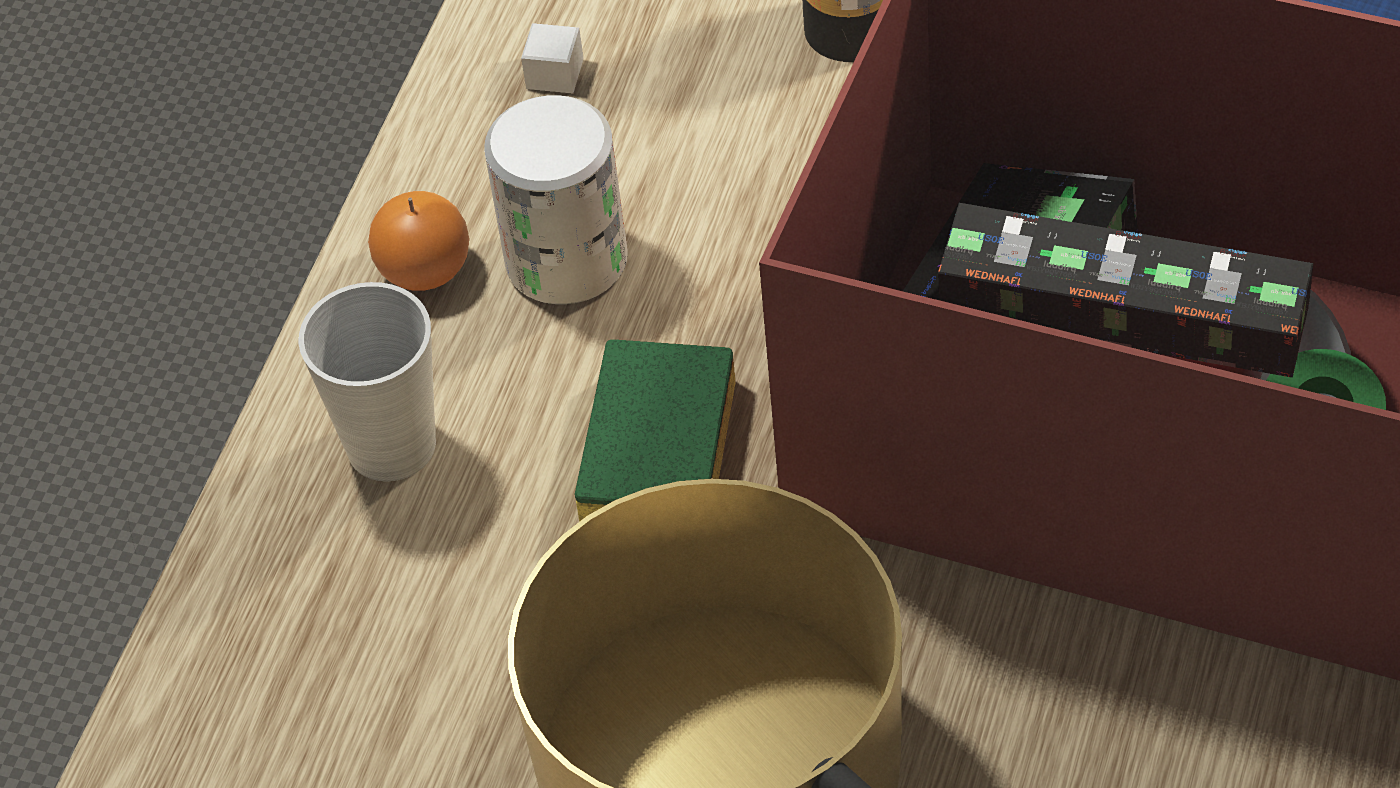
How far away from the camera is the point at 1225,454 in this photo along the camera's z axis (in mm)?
1636

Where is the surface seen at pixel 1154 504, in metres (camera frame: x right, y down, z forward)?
(0.236, 0.057, 1.690)

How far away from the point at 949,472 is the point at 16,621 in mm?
1320

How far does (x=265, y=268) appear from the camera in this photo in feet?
10.024

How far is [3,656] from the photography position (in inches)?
110.41

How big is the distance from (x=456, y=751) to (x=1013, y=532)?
0.323 m

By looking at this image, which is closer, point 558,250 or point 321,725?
point 321,725

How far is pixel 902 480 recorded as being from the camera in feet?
5.765

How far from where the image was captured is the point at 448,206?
192.6cm

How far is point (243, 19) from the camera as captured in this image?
3260 mm

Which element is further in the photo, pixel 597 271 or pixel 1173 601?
pixel 597 271

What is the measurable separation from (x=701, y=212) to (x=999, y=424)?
13.73 inches

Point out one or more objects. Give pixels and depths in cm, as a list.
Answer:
- can (557, 199): 185.6 cm
- cube (552, 58): 201.8 cm

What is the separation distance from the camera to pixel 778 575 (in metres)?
1.755

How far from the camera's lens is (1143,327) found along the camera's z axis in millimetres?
1732

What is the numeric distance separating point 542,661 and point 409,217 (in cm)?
32.5

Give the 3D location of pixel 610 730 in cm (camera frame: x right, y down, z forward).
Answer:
(-4.8, 18.1, 174.5)
